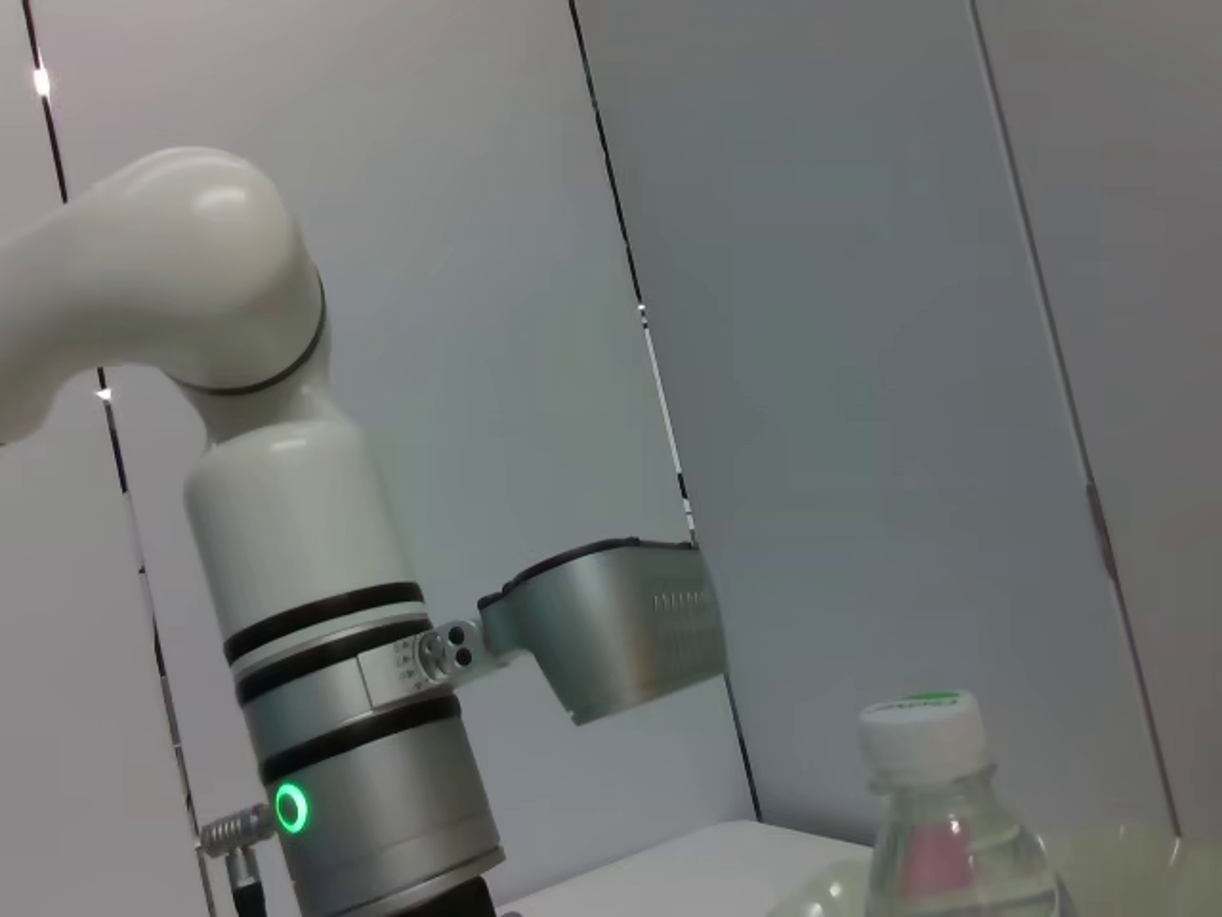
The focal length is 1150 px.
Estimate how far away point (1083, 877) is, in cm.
54.0
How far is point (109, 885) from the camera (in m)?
0.74
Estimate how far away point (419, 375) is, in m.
0.87
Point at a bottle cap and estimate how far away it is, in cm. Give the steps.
Position in the image: (923, 740)
Edge pixels: (866, 754), (981, 725)
Size in pixels = sqrt((981 - 866)^2 + (754 - 725)^2) = 119 px
Physical size ≈ 3.0 cm
Distance from the camera = focal length * physical size / size in pixels = 1150 * 3.0 / 119 = 29.0 cm
